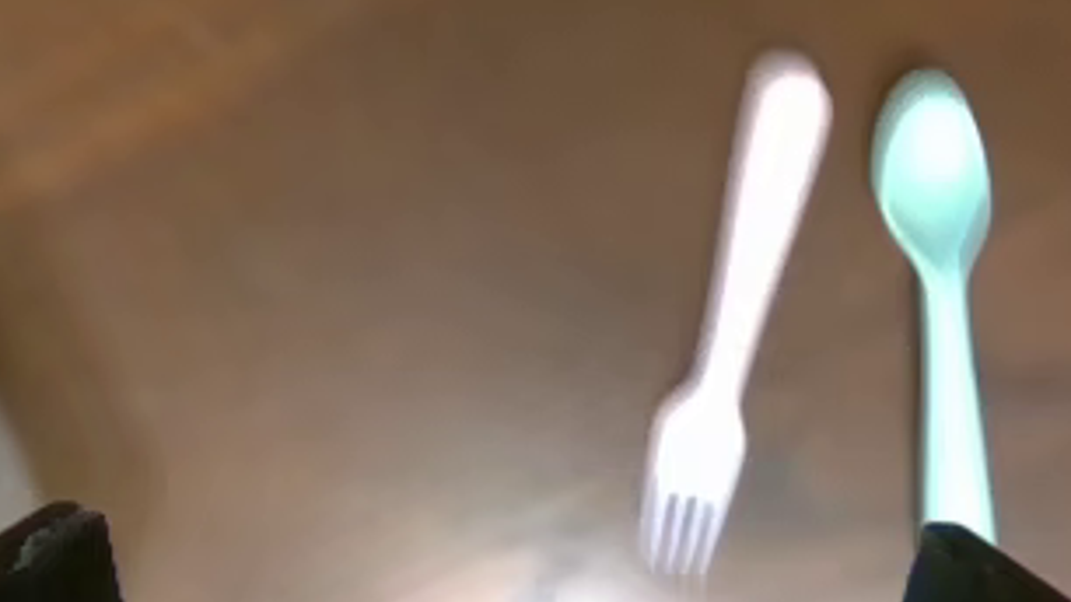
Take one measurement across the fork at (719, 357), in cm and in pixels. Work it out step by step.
True size ≈ 16.9 cm
Edges: (664, 573), (797, 58)
Size in the image = sqrt((797 - 664)^2 + (573 - 58)^2) = 532 px
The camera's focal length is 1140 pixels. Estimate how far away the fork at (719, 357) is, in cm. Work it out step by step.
Depth = focal length * true size / size in the image = 1140 * 16.9 / 532 = 36.2 cm
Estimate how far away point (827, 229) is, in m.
0.353
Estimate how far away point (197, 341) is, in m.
0.374
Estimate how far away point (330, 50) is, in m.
0.364
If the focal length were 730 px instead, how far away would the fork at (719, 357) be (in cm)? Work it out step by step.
Depth = focal length * true size / size in the image = 730 * 16.9 / 532 = 23.2 cm
